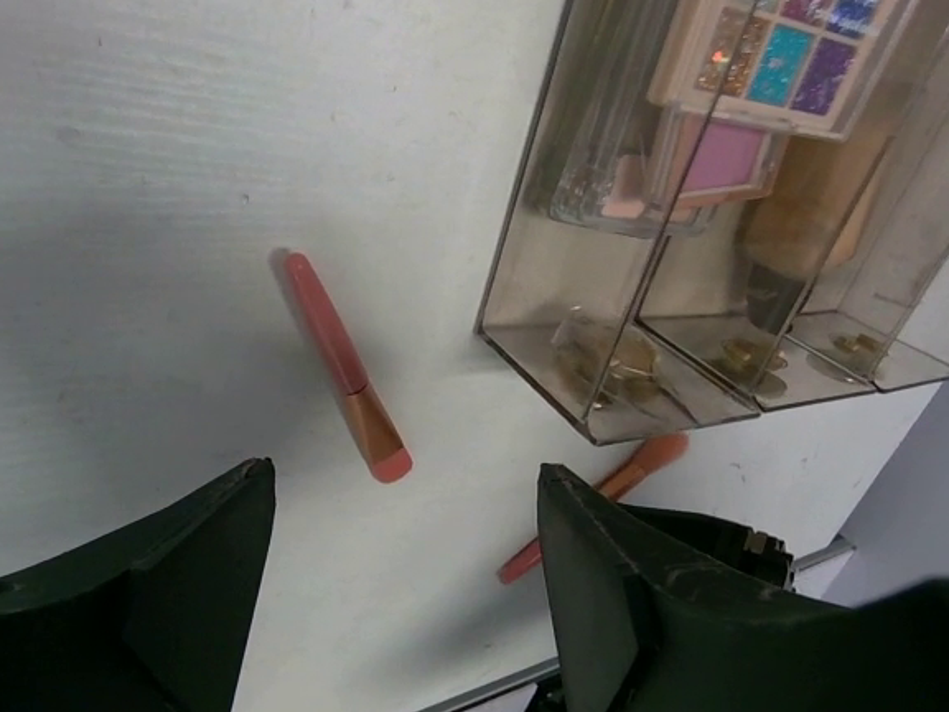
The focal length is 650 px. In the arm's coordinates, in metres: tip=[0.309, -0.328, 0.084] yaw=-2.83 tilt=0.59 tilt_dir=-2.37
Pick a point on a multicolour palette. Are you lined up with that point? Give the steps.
Multicolour palette: pixel (791, 66)
Going straight down, the gripper lands at: (295, 343)
Error right in the image ≈ 0.124 m
Error up in the image ≈ 0.073 m
Image right, in the arm's axes = (cos(yaw), sin(yaw)) = (cos(-2.83), sin(-2.83)) = (-0.952, -0.307)
Image up, in the arm's axes = (-sin(yaw), cos(yaw)) = (0.307, -0.952)
Move = error right · image right + error up · image up = 0.124 · (-0.952, -0.307) + 0.073 · (0.307, -0.952) = (-0.096, -0.108) m
New position = tip + move = (0.309, -0.328) + (-0.096, -0.108) = (0.213, -0.436) m
Distance to move = √((-0.096)² + (-0.108)²) = 0.144 m
Lined up (within 0.02 m)? 0.144 ≥ 0.02, so no
